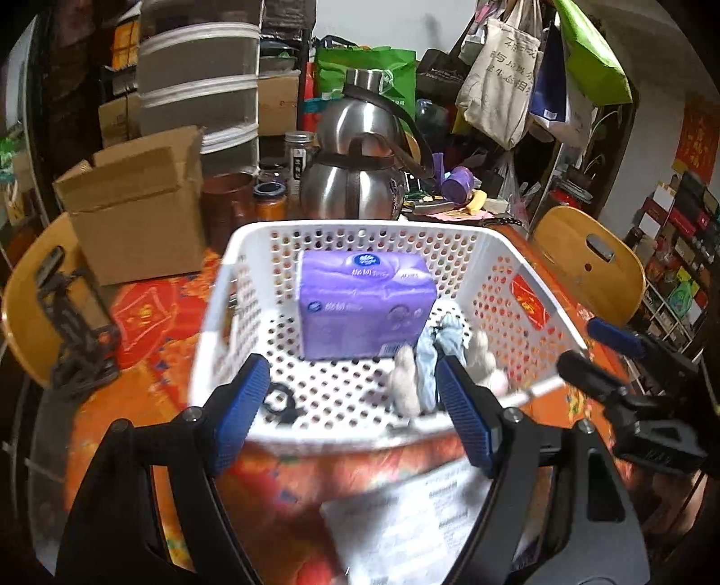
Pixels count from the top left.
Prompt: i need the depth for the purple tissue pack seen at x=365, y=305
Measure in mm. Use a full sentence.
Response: As far as I can tell, the purple tissue pack seen at x=365, y=305 is 227 millimetres from the camera.

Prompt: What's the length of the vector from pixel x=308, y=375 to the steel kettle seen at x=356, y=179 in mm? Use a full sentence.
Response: Going straight from pixel x=308, y=375 to the steel kettle seen at x=356, y=179 covers 255 millimetres.

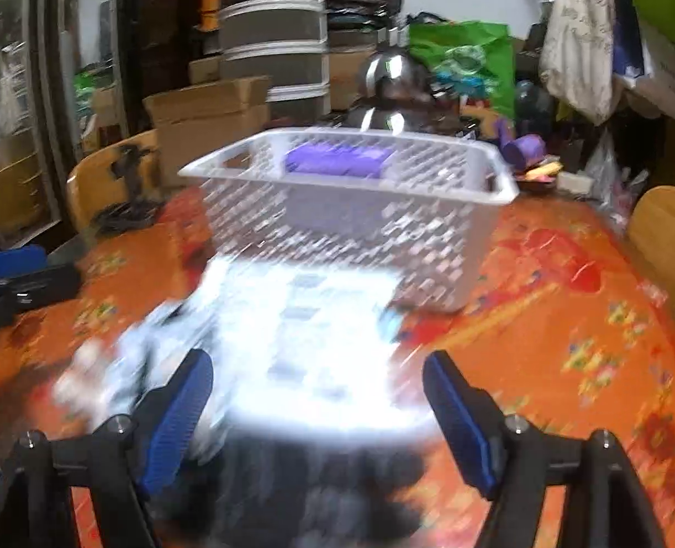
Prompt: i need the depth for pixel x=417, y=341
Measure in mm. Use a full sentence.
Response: As far as I can tell, pixel x=417, y=341 is 278 millimetres from the camera.

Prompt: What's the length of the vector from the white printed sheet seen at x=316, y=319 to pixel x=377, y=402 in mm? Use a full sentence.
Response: Going straight from the white printed sheet seen at x=316, y=319 to pixel x=377, y=402 covers 70 millimetres.

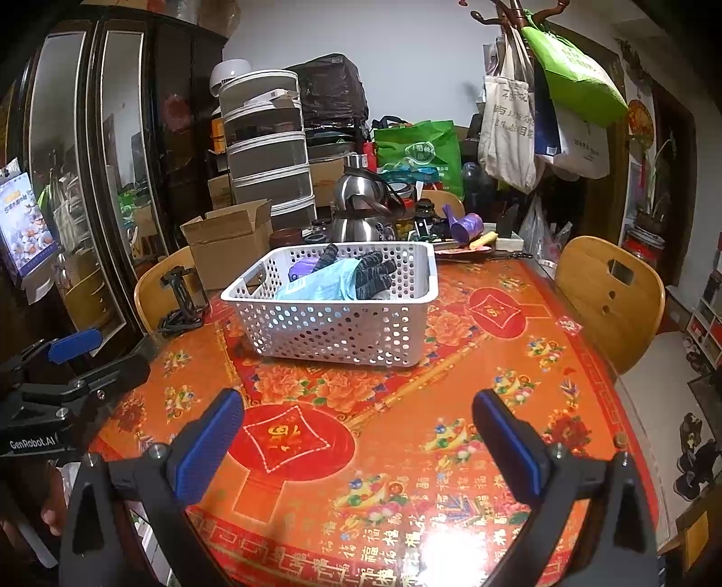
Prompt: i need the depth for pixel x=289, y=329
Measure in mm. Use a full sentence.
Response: As far as I can tell, pixel x=289, y=329 is 365 millimetres from the camera.

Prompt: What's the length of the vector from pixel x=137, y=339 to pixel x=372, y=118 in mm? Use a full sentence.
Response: Going straight from pixel x=137, y=339 to pixel x=372, y=118 covers 1501 millimetres.

